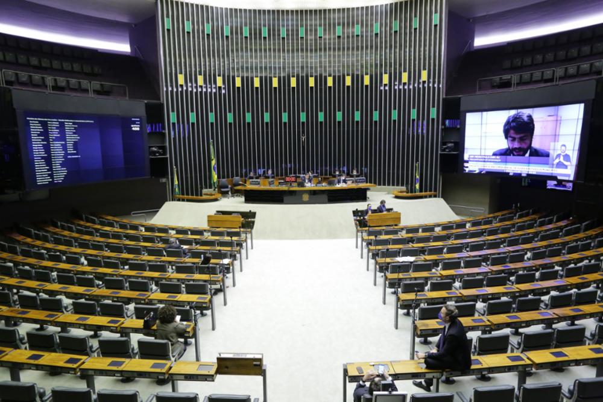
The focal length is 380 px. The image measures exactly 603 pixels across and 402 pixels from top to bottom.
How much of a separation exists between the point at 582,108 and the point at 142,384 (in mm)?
14501

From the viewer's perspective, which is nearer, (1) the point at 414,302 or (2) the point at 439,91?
(1) the point at 414,302

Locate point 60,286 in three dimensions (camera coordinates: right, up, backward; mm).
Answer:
(-4842, -1721, -7625)

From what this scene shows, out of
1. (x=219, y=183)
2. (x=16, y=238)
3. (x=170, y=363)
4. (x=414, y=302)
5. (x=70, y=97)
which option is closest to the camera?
(x=170, y=363)

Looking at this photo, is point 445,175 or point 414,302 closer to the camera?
point 414,302

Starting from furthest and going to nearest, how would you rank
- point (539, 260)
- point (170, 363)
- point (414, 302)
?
point (539, 260)
point (414, 302)
point (170, 363)

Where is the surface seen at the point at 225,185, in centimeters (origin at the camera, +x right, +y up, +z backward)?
(-360, 72, -1805)

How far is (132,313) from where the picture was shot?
7340mm

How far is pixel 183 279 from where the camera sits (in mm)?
7957

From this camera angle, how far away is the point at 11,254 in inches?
394

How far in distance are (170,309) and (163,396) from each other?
1.69 m

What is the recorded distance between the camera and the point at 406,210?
16.1 metres

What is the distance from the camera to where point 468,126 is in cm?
1656

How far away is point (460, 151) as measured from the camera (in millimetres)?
17016

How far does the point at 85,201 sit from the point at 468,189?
60.0 feet

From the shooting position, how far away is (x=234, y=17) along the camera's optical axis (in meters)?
19.9

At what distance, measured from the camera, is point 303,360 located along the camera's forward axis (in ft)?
19.3

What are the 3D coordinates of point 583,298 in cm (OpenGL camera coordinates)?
(502, -174, -675)

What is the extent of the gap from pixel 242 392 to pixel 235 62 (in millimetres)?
18421

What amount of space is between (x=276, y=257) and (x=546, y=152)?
10.3 metres

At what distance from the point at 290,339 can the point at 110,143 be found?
1291cm

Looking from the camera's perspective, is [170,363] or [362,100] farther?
[362,100]

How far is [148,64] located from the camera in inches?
787
